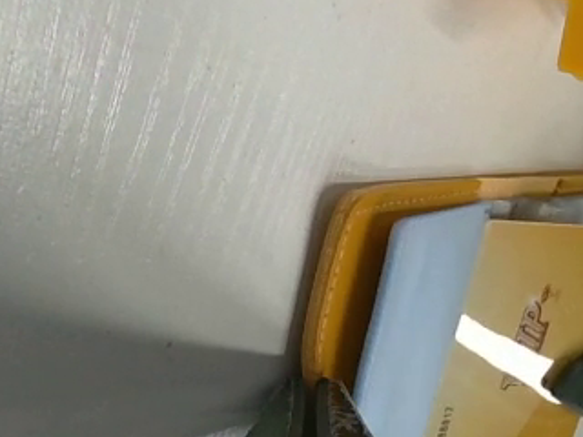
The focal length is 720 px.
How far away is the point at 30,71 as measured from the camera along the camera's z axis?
0.283 ft

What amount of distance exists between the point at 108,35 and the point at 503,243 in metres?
0.118

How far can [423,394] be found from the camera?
17.2 centimetres

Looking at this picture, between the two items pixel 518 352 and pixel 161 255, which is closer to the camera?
pixel 161 255

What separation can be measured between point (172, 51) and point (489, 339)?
0.121 meters

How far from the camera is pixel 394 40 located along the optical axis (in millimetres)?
136

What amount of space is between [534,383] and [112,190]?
0.150 m

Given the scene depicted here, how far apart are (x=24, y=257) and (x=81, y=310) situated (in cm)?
1.3

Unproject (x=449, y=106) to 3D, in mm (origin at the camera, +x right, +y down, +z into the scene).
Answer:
(34, -24, 158)

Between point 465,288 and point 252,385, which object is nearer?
point 252,385

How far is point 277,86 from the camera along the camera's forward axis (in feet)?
0.384

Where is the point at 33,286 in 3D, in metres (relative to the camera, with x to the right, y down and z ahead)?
(-0.034, 0.009, 0.095)

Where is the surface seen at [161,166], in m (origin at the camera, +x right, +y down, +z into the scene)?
(-0.019, -0.007, 0.105)

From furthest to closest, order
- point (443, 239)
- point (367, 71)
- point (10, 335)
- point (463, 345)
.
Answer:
point (463, 345), point (443, 239), point (367, 71), point (10, 335)

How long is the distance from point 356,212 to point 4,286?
67mm

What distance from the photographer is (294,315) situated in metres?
0.141

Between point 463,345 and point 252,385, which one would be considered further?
point 463,345

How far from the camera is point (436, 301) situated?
162mm

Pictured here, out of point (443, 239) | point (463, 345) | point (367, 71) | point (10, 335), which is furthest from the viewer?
point (463, 345)

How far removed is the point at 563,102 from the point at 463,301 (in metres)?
0.069

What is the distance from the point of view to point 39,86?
8.8 cm

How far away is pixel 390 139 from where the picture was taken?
14.5 centimetres

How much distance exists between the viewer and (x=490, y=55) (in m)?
0.164
